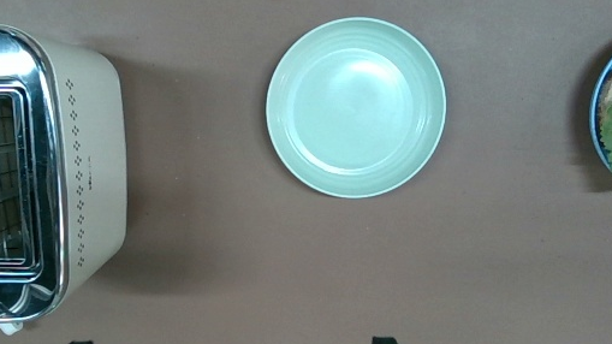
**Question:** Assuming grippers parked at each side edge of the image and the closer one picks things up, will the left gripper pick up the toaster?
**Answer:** yes

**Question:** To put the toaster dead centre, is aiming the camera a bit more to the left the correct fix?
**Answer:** yes

